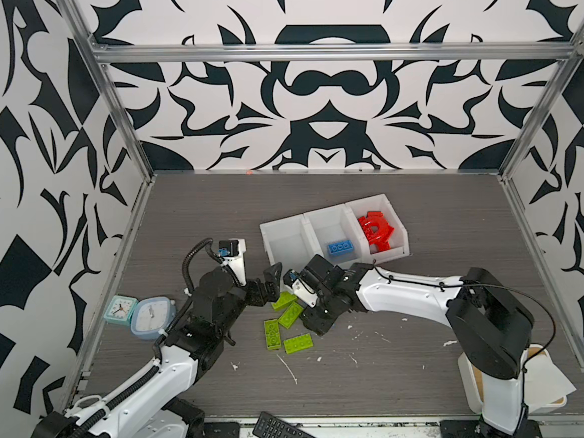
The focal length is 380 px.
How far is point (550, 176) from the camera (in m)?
1.07
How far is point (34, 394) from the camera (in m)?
0.77
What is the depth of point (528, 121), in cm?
113.2
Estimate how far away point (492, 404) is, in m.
0.62
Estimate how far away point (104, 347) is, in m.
0.89
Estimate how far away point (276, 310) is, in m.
0.93
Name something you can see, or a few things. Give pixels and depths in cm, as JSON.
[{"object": "green lego brick", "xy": [301, 343], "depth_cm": 87.9}, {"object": "small teal alarm clock", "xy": [120, 310], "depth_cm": 91.2}, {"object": "green lego brick", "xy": [272, 329], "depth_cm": 89.1}]
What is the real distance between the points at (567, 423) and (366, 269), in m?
0.56
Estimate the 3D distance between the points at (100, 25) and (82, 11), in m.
0.04
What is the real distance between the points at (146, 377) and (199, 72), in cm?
78.0
